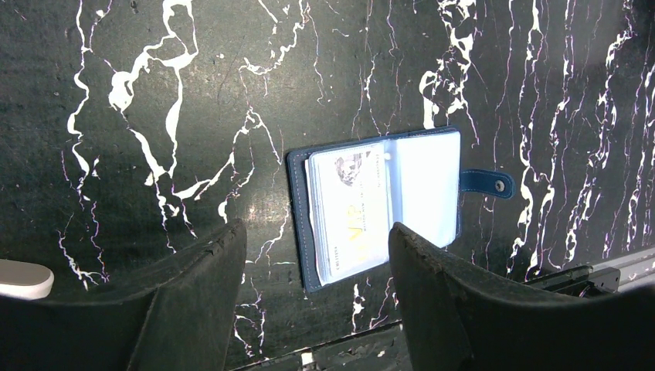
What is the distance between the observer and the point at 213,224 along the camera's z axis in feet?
0.687

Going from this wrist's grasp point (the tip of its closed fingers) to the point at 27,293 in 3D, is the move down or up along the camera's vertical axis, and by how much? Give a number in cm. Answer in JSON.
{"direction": "down", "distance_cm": 3.0}

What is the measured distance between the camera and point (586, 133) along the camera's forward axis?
0.391 meters

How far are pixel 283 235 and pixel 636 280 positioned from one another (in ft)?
2.019

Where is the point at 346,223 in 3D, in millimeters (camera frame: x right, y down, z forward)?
(18, 25, 240)

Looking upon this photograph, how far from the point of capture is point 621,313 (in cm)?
3.8

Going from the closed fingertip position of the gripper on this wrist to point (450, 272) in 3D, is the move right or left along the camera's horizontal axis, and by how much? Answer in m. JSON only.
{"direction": "right", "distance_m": 0.037}

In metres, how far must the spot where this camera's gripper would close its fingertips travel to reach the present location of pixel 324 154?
0.084

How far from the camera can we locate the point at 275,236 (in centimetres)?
23.0

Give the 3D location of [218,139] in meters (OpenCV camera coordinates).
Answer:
(-0.063, -0.030, 0.203)

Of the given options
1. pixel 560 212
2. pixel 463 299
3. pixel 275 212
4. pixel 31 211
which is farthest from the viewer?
pixel 560 212

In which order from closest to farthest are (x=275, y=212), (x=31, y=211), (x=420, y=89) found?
1. (x=31, y=211)
2. (x=275, y=212)
3. (x=420, y=89)

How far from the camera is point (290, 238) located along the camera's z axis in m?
0.235

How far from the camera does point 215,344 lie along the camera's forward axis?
0.352 ft

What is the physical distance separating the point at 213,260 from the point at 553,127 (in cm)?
39.2

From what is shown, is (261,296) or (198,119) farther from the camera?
(261,296)

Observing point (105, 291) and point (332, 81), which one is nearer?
point (105, 291)

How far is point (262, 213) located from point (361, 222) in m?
0.073

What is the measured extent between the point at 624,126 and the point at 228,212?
0.513 metres

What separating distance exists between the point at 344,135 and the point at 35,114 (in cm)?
17.7

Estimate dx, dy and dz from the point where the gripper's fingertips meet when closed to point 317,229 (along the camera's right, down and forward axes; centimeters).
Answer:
(0.0, 1.0, 8.2)

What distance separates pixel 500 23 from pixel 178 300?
0.341 metres

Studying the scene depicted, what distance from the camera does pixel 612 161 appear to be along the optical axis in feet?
1.416

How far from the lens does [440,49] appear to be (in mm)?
271

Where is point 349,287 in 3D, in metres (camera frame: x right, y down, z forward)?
(0.022, 0.078, 0.266)

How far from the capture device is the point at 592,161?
0.408 metres

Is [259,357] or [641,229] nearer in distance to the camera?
[259,357]
